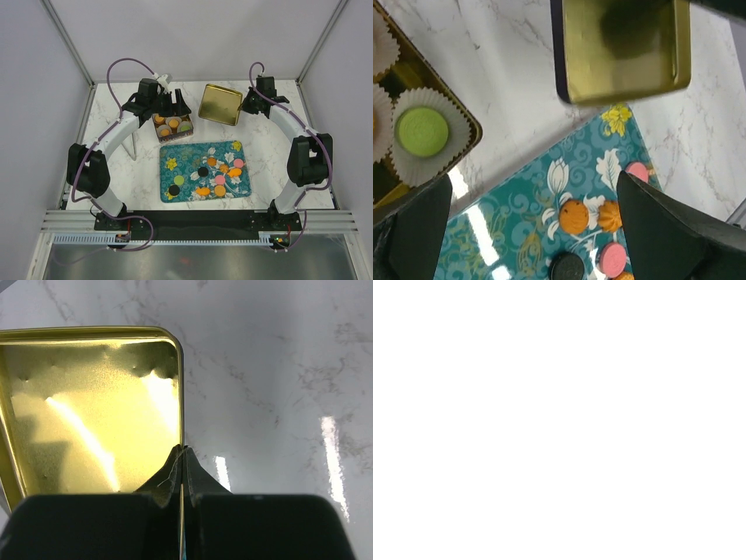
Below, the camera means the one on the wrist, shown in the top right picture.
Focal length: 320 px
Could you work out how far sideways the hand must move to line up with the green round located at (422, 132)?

Left: 10.0 cm

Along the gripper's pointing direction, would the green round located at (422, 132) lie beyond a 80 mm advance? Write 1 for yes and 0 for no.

1

